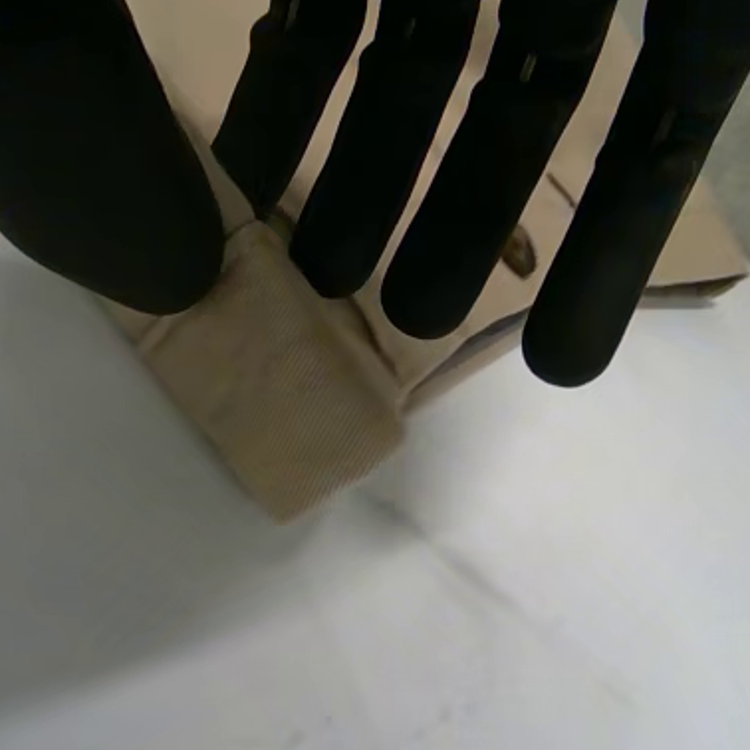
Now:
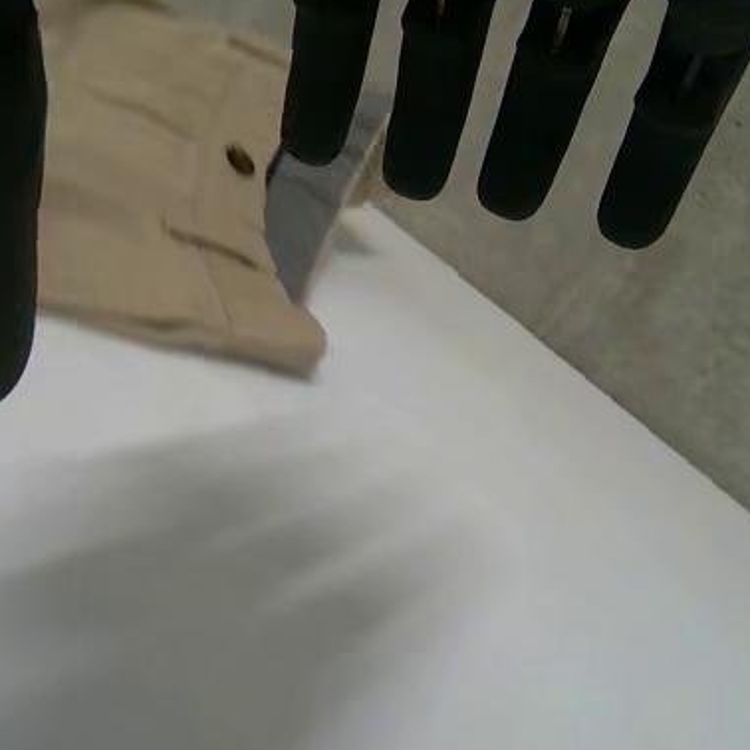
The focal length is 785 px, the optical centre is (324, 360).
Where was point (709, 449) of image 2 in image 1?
out of view
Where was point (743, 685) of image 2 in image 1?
[745, 413]
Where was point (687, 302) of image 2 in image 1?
out of view
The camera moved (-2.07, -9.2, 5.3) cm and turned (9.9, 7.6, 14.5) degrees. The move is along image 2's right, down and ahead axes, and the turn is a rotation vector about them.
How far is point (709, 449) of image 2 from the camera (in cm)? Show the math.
In image 1: out of view, so can't triangulate
Depth ≈ 55.3 cm
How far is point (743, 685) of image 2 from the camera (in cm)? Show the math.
In image 1: (745, 413)
Lens distortion: small
Corrected for the turn = (745, 413) rotated by (-9.9, -7.6, -14.5) degrees = (641, 453)
Disparity in y = 453 - 685 = -232 px
Pixels from centre = 453 - 360 = 93 px
Depth = (focal length · move down - pixels from centre · move ahead) / disparity = (785 · (-9.2) - 93 · 5.3) / (-232) = (-7222 - 492.9) / (-232) = -7714.9 / (-232) = 33.3 cm
